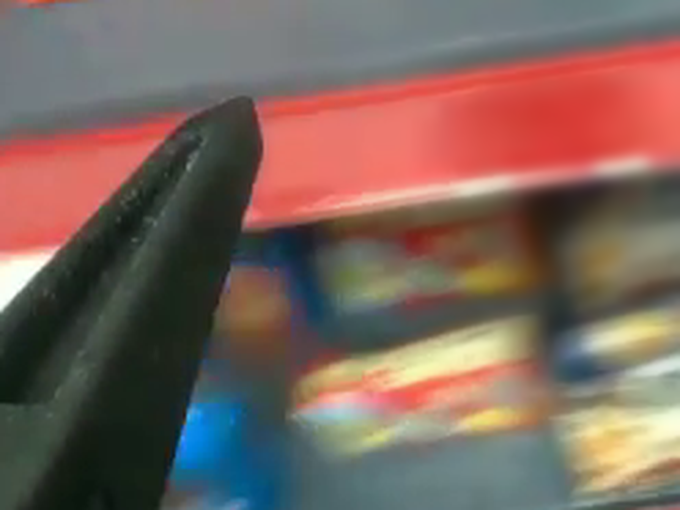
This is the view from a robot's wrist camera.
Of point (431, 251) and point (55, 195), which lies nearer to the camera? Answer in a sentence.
Checking point (431, 251) against point (55, 195), the one with less depth is point (55, 195).
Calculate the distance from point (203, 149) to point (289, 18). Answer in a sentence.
Going straight from point (203, 149) to point (289, 18) covers 0.207 metres.
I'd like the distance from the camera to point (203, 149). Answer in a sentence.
From the lens, point (203, 149) is about 0.115 metres away.
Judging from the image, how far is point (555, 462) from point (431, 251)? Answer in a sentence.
The actual distance between point (555, 462) and point (431, 251) is close to 0.175 metres.
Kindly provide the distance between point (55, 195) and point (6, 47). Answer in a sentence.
Going straight from point (55, 195) to point (6, 47) covers 0.059 metres.
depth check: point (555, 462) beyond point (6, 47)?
Yes.
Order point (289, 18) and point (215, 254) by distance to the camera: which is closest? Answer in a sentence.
Between point (289, 18) and point (215, 254), the one closer to the camera is point (215, 254).
